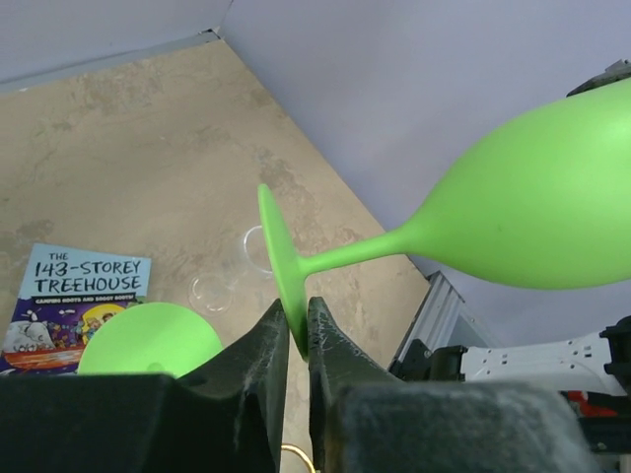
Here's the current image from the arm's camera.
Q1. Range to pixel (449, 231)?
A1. 6.1 inches

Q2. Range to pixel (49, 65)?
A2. 22.1 inches

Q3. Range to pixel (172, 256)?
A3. 21.8 inches

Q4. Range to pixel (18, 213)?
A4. 18.3 inches

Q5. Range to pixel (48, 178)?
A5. 19.7 inches

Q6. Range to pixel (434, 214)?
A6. 6.3 inches

